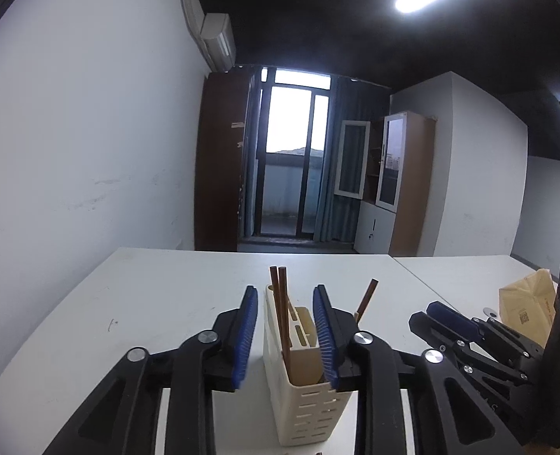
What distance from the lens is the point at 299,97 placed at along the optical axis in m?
3.014

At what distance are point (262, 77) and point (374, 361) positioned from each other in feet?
11.603

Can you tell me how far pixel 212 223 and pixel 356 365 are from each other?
234.7cm

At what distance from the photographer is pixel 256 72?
2.754m

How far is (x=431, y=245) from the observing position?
2.093 meters

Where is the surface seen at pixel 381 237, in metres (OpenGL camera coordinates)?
(1.108, -0.107, -2.448)

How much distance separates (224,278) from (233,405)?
438mm

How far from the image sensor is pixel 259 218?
346.2 centimetres

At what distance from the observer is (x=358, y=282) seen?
736 millimetres

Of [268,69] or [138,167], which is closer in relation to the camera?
[138,167]

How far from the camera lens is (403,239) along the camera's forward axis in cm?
228.1

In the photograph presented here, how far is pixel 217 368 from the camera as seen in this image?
0.072m

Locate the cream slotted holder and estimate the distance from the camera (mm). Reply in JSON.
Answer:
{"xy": [303, 398], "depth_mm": 191}

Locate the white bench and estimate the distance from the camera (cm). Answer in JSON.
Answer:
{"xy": [156, 289], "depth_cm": 59.3}

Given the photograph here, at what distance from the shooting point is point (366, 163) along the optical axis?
9.173 ft

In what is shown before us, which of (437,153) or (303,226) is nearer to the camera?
(437,153)

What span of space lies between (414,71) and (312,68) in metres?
1.362

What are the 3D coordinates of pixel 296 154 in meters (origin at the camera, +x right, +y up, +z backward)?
(0.229, 1.019, -3.255)

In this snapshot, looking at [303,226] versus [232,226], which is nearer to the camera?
[232,226]
